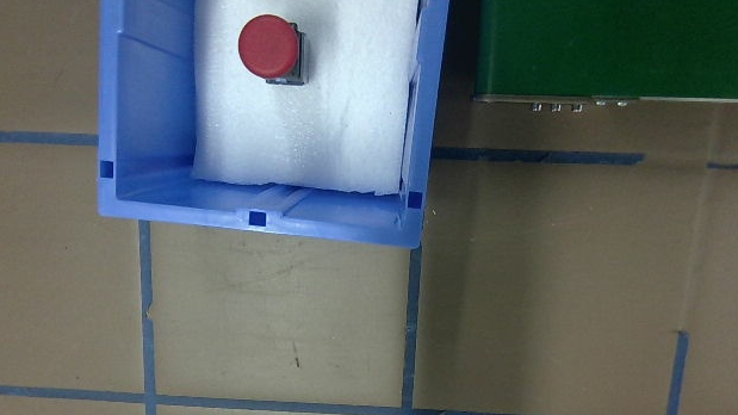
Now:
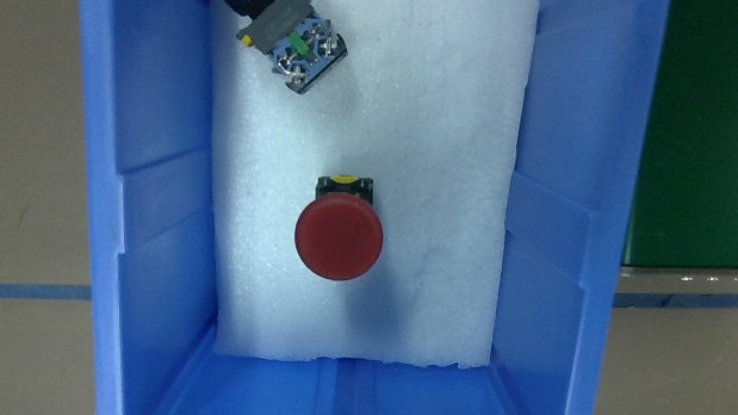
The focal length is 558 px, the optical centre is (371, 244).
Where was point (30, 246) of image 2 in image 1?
[60, 98]
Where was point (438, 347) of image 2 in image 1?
[359, 177]
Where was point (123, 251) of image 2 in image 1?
[121, 31]
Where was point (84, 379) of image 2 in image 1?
[93, 211]
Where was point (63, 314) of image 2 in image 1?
[81, 155]
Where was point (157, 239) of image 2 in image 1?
[148, 48]
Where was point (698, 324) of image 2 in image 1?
[571, 178]
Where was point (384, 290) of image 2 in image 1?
[319, 129]
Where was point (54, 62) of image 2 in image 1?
out of view
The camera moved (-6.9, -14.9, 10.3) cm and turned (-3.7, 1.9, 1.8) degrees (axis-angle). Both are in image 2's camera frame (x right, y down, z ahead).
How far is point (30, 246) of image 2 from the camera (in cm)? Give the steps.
In image 1: (60, 98)
Lens distortion: small
With the camera's turn undone = (60, 98) rotated by (3.7, -1.9, -1.8) degrees = (24, 66)
Shift in y = 66 − 246 = -180 px
Pixels from centre = 66 − 244 = -178 px
Depth = (focal length × move down − pixels from centre × move ahead) / shift = (558 × (-14.9) − (-178) × 10.3) / (-180) = (-8314.2 − (-1833.4)) / (-180) = -6480.8 / (-180) = 36.0 cm
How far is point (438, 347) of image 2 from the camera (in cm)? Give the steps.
In image 1: (359, 177)
Lens distortion: small
With the camera's turn undone = (359, 177) rotated by (3.7, -1.9, -1.8) degrees = (338, 141)
Shift in y = 141 − 347 = -206 px
Pixels from centre = 141 − 244 = -103 px
Depth = (focal length × move down − pixels from centre × move ahead) / shift = (558 × (-14.9) − (-103) × 10.3) / (-206) = (-8314.2 − (-1060.9)) / (-206) = -7253.3 / (-206) = 35.2 cm
